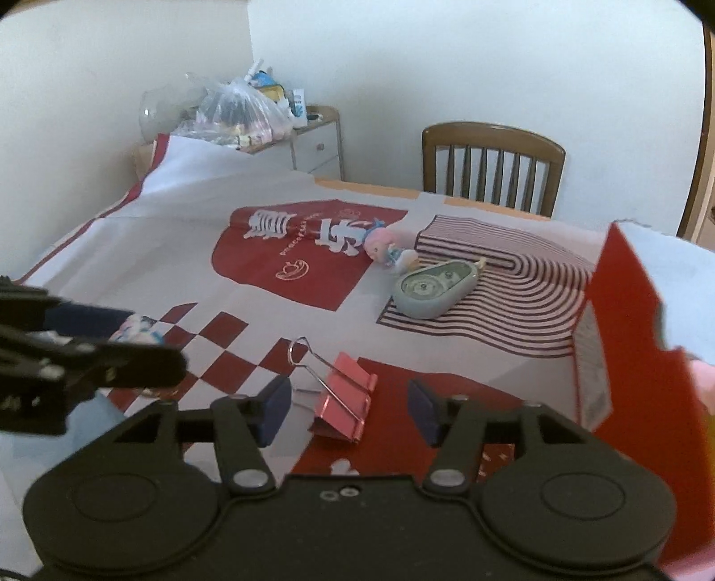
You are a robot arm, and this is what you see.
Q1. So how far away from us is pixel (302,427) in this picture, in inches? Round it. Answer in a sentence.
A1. Pixel (302,427) sits 8 inches from the camera.

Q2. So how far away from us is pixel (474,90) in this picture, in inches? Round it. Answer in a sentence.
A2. Pixel (474,90) sits 32 inches from the camera.

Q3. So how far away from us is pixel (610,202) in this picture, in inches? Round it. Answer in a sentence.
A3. Pixel (610,202) sits 32 inches from the camera.

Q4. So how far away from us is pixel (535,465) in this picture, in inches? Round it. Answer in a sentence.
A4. Pixel (535,465) sits 2 inches from the camera.

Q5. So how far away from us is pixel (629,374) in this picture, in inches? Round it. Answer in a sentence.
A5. Pixel (629,374) sits 5 inches from the camera.

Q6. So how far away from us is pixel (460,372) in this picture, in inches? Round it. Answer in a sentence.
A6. Pixel (460,372) sits 9 inches from the camera.

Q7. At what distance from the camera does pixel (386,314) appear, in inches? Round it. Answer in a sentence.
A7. The camera's distance to pixel (386,314) comes out to 11 inches.

